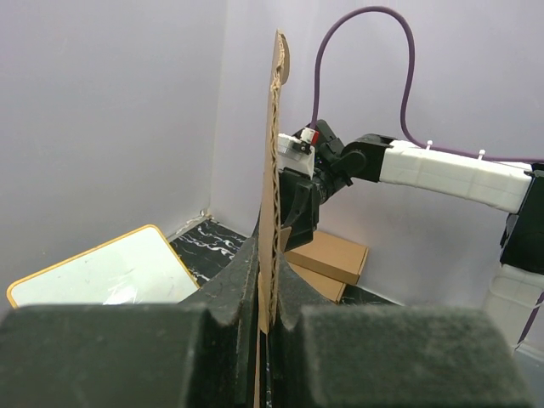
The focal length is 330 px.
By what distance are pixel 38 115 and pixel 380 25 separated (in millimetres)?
663

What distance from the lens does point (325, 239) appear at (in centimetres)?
87.7

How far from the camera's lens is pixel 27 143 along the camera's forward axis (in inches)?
21.74

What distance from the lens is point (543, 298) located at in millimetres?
436

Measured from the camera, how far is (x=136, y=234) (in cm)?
70.9

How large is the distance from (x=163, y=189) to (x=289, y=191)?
0.501m

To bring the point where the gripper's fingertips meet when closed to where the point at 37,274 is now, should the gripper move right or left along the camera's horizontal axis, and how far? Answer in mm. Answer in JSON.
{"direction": "left", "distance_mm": 389}

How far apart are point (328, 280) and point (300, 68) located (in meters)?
0.507

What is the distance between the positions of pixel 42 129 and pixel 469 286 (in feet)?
3.130

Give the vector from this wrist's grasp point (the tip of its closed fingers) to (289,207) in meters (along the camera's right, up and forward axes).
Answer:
(0.037, 0.017, 0.349)

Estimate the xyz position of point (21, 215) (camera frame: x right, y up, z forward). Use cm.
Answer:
(-43.2, -1.6, 58.2)

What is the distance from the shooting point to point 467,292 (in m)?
0.793

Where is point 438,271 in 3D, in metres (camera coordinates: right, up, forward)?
(0.421, -0.159, 0.807)

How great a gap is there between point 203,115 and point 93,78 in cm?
34.6

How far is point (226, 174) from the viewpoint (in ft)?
3.384

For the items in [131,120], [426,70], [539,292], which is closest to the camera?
[539,292]

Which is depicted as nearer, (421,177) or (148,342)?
(148,342)

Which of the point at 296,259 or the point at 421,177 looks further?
the point at 296,259

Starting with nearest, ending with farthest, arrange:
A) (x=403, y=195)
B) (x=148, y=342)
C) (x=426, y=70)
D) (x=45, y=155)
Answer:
(x=148, y=342) → (x=45, y=155) → (x=426, y=70) → (x=403, y=195)

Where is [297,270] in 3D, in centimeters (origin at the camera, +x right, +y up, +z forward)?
(7.7, -15.5, 80.1)

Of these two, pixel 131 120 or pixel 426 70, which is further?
pixel 131 120

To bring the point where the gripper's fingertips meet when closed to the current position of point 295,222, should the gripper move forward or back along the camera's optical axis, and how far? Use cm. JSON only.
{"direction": "forward", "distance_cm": 33.7}

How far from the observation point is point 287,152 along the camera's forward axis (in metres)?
0.464

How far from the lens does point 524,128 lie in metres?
0.618

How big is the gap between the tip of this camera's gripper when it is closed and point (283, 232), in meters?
0.326

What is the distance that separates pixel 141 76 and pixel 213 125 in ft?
0.988

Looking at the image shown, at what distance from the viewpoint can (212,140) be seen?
3.290ft
